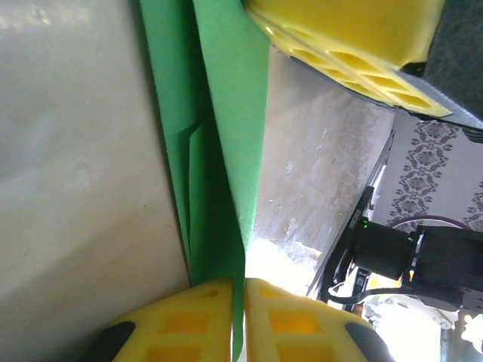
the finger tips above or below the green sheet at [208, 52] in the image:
Below.
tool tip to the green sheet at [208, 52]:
0.070 meters.
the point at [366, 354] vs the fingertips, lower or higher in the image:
Lower.
